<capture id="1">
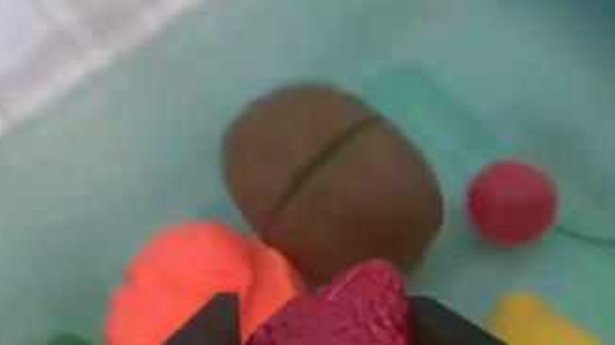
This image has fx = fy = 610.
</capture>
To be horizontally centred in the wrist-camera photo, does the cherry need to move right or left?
left
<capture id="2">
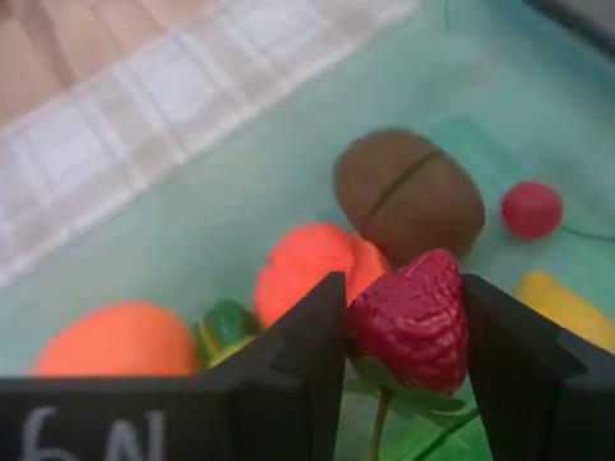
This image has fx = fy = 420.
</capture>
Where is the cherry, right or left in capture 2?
right
